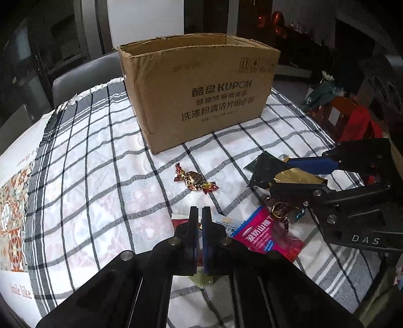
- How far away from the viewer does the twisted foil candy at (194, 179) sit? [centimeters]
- 19.2 centimeters.
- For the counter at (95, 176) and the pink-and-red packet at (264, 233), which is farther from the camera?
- The counter.
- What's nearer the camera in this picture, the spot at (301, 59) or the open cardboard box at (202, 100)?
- The open cardboard box at (202, 100).
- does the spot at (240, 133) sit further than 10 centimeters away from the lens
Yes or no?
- Yes.
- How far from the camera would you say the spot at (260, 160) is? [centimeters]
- 15.0 centimeters.
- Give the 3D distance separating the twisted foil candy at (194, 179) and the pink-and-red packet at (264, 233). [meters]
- 0.105 meters.
